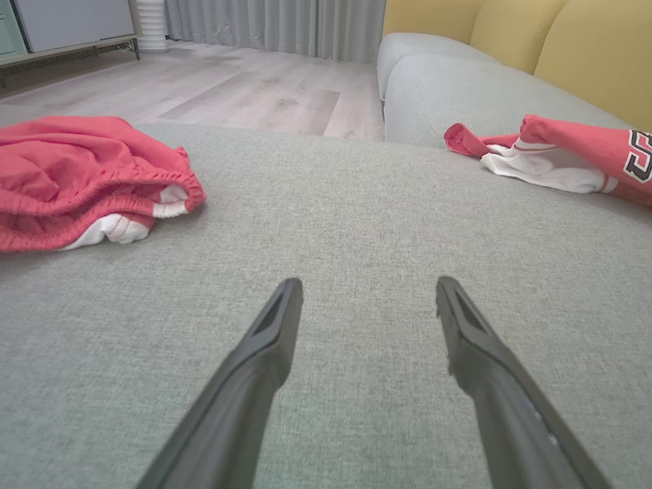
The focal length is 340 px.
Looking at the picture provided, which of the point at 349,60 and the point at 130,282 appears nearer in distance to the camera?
the point at 130,282

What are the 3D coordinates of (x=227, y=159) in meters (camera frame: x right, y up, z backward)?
(-0.088, 0.077, -0.324)

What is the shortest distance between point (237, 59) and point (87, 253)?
3.102 m

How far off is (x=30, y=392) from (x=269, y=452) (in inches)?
4.04

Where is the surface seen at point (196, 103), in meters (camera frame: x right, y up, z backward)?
(-0.634, 0.695, -1.783)

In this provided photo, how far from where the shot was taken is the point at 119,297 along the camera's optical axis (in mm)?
182

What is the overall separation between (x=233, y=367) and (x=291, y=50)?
382.9 centimetres

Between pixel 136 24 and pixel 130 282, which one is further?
pixel 136 24

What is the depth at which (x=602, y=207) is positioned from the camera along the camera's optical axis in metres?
0.269

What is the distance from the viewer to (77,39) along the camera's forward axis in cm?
200.5

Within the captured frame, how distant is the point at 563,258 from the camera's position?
20.9 cm

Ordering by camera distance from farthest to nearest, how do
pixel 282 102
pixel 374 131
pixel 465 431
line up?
pixel 282 102 > pixel 374 131 > pixel 465 431

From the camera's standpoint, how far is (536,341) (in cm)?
15.9

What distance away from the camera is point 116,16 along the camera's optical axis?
2280 millimetres

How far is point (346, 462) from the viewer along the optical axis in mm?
123

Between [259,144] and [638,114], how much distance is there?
976 mm

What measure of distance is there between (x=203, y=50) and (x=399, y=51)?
7.291ft

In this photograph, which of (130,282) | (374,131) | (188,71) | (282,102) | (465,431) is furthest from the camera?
(188,71)

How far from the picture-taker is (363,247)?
0.215m

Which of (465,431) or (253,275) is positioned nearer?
(465,431)

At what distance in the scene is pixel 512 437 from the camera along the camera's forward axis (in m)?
0.055

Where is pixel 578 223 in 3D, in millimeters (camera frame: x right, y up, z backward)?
(199, 17, -244)

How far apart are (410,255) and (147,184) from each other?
0.171 m
